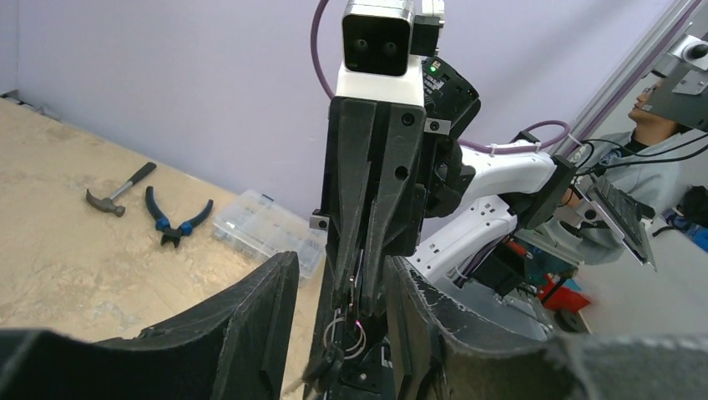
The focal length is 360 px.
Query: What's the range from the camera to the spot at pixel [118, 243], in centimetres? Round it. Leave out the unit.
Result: 54
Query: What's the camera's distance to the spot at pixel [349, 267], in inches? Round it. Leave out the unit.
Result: 7
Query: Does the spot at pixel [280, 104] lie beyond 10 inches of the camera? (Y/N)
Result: Y
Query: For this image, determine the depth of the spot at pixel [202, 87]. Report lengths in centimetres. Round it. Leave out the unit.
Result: 70
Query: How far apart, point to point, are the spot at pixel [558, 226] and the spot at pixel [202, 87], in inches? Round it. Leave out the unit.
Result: 52
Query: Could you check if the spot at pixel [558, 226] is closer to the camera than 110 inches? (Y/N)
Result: Y
